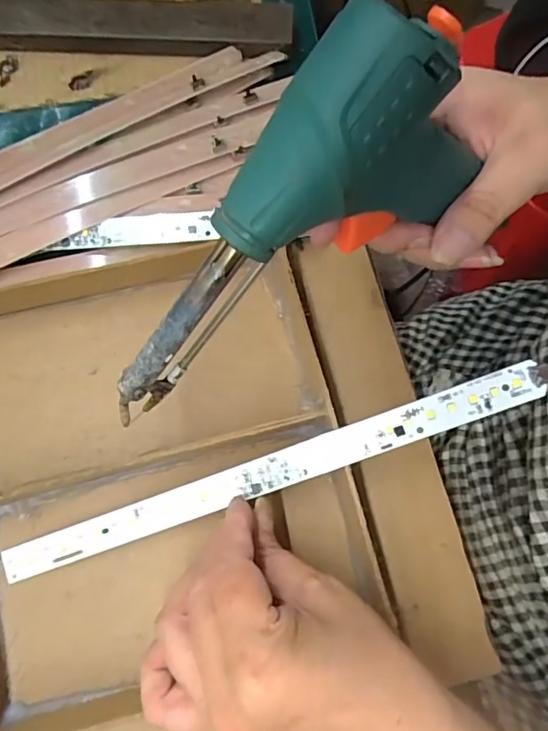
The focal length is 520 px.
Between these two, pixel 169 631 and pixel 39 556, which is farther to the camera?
pixel 39 556

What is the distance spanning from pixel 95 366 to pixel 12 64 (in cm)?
21.6

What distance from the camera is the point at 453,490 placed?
357mm

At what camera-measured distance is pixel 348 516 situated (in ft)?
0.92

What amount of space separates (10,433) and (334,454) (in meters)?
0.18

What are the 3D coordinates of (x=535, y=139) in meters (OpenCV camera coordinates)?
(0.101, -0.088, 0.211)

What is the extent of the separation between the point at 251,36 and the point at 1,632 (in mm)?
379

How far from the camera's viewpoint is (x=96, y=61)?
338 millimetres

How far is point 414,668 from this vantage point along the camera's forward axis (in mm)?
210

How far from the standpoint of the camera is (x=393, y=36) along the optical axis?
0.504 feet

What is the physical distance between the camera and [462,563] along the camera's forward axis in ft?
0.93

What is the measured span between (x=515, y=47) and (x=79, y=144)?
1.948 feet

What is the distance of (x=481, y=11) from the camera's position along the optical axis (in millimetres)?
1240

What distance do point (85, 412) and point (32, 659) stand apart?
0.13 metres

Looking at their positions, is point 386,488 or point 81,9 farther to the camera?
point 81,9

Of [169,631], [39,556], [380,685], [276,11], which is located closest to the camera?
[380,685]

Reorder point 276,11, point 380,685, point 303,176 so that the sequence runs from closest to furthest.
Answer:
1. point 303,176
2. point 380,685
3. point 276,11

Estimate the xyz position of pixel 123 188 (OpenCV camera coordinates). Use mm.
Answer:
(-91, -106, 307)

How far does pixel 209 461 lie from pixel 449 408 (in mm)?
127

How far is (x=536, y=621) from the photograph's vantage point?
1.043 feet

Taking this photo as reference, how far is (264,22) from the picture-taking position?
1.089 feet

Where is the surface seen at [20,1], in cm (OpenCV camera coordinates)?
(-16.4, -23.3, 32.4)

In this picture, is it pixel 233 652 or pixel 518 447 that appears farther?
pixel 518 447
